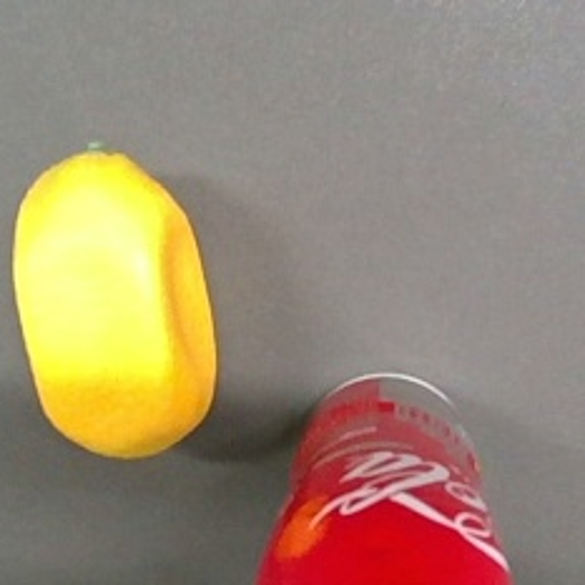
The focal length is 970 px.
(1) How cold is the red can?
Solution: The photo can't show the can's temperature, so I can't tell.
(2) the depth at the item @ [111, 307] in centimetres? Tell me briefly.
Solution: It's roughly 23.2 cm from the lens.
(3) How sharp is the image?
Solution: Slightly soft and grainy.
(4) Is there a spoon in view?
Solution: No, there is no spoon in view.
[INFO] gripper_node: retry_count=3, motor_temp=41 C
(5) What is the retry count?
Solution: The retry count is 3.
